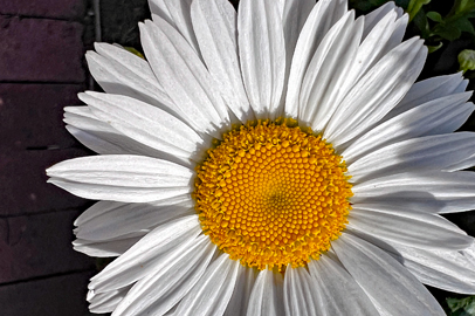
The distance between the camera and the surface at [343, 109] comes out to 210 millimeters.
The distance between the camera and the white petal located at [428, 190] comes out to 204 millimeters.
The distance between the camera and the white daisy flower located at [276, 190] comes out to 217 millimeters.
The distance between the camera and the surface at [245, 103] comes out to 214 millimeters.
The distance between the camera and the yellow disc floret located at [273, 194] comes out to 218 millimeters.
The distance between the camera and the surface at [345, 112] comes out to 211 millimeters.
